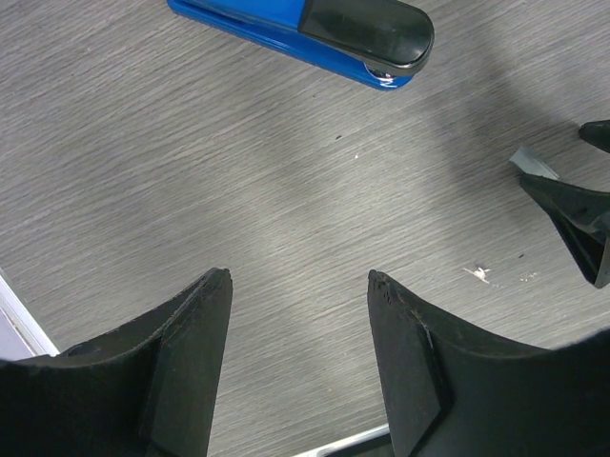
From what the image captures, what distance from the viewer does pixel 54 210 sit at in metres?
0.259

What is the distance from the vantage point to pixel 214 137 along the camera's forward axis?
24.4 centimetres

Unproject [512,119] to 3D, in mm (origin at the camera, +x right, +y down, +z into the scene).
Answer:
(133, -72, 239)

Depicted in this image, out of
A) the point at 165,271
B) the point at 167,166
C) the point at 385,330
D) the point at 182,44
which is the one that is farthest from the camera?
the point at 165,271

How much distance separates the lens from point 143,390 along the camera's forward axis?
69 millimetres

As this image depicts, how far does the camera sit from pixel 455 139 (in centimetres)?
24.3

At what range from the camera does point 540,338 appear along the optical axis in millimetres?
287

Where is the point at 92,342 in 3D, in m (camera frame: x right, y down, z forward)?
(-0.045, 0.024, 0.079)

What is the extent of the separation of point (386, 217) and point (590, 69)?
0.154 metres

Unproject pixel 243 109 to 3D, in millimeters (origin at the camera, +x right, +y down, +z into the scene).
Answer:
(-40, -78, 239)

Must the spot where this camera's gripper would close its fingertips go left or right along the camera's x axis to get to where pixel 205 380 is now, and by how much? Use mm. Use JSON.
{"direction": "left", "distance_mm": 27}

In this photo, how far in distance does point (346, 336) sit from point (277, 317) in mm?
55

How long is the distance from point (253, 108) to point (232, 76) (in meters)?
0.023

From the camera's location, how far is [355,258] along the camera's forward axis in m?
0.269

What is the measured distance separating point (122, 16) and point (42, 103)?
77mm

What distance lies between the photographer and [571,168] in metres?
0.249

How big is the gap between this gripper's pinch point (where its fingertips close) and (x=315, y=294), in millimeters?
131

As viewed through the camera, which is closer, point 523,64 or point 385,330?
point 385,330

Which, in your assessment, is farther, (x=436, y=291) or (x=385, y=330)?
(x=436, y=291)

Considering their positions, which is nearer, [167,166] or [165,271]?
[167,166]

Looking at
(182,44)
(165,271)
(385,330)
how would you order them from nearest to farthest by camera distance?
1. (385,330)
2. (182,44)
3. (165,271)

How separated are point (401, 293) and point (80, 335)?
0.278 metres

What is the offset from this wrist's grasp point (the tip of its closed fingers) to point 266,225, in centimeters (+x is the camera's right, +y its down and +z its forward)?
(-2.4, -2.2, 11.2)

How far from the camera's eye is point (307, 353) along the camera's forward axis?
0.292m

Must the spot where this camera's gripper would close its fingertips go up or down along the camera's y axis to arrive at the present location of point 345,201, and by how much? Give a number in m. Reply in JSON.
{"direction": "up", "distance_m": 0.038}

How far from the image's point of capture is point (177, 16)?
0.732ft
